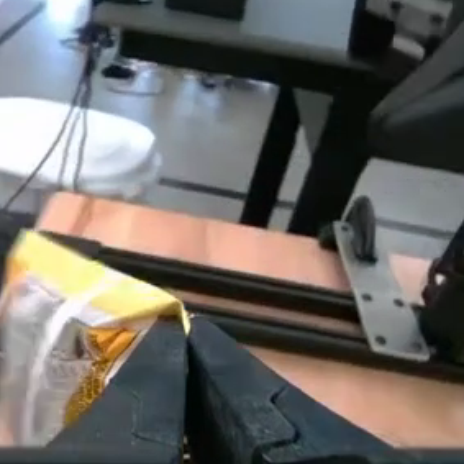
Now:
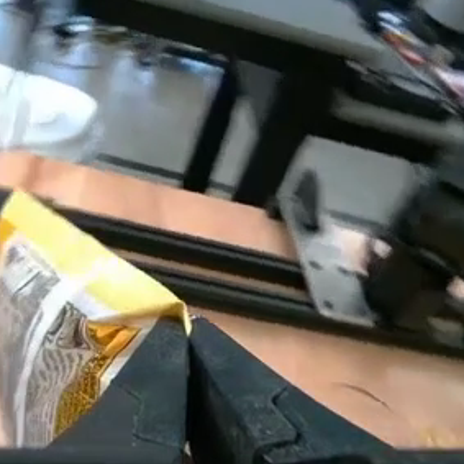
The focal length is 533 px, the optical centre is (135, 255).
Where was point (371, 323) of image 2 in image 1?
[426, 358]
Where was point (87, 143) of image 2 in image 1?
[148, 174]
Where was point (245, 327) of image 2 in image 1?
[290, 362]
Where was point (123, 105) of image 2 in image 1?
[188, 129]
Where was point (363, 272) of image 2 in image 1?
[421, 304]
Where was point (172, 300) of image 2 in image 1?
on the gripper
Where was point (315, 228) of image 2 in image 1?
[368, 259]
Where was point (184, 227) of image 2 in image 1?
[232, 261]
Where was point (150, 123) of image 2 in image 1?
[214, 146]
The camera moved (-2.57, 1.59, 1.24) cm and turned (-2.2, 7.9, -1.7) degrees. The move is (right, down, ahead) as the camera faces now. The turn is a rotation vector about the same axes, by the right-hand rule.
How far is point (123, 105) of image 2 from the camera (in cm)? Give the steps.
In image 1: (188, 129)
Lens distortion: small
Without the rotation = (188, 129) rotated by (2.2, -7.9, 1.7) degrees = (119, 108)
Disparity in x = 119 - 123 = -4 px, too small to triangulate
Estimated depth: about 272.9 cm
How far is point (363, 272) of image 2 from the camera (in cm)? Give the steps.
In image 1: (421, 304)
Lens distortion: small
Without the rotation = (421, 304) rotated by (2.2, -7.9, 1.7) degrees = (331, 288)
Disparity in x = 331 - 363 = -32 px
Pixels from centre = 331 - 135 = 196 px
Depth = (focal length * move right - pixels from centre * move ahead) / disparity = (533 * (-2.57) - 196 * 1.24) / (-32) = (-1369.81 - 243.04) / (-32) = -1612.85 / (-32) = 50.4 cm
